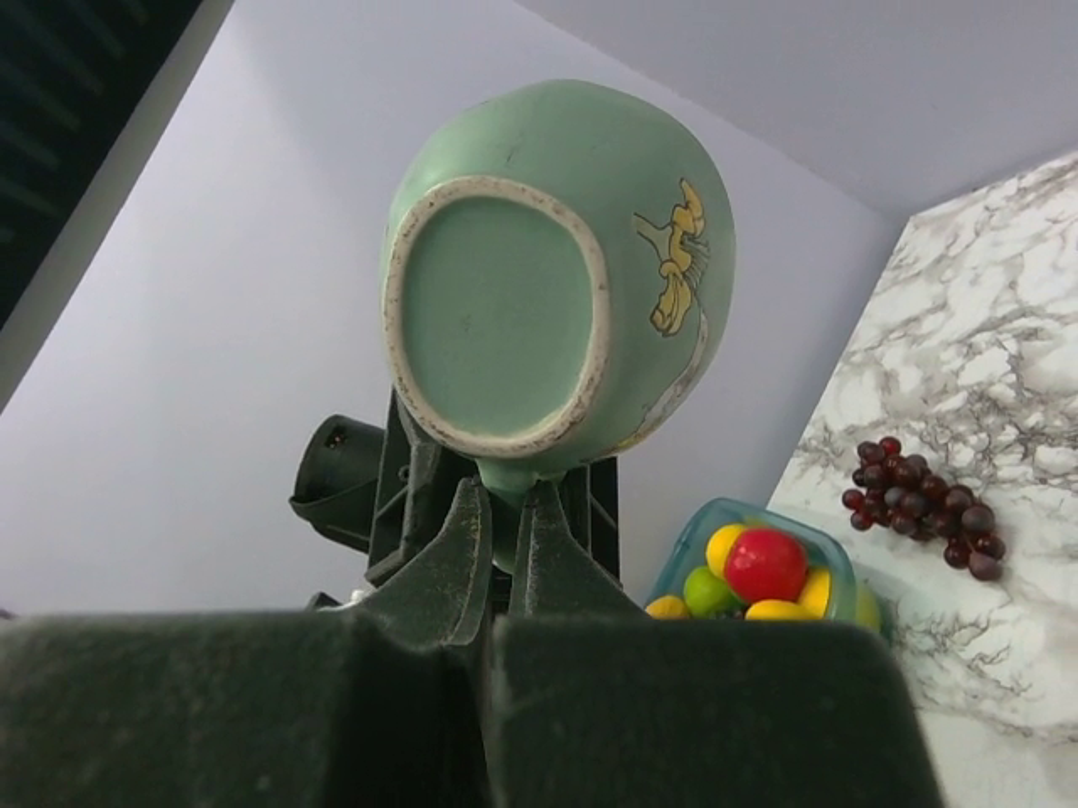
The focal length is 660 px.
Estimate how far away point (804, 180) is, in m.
0.929
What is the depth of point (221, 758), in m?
0.030
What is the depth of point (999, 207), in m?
0.730
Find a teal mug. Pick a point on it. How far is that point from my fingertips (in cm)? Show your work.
Where the fingertips would meet: at (516, 495), depth ≈ 14.9 cm
Teal mug: at (560, 253), depth ≈ 10.9 cm
Forward = object depth - fingertip depth = 10.9 - 14.9 = -4.0 cm
Right of the fingertips ≈ 0.9 cm
Down from the fingertips ≈ -4.5 cm
Distance = √(forward² + right² + down²) = √((-4.0)² + 0.9² + (-4.5)²) = 6.1 cm
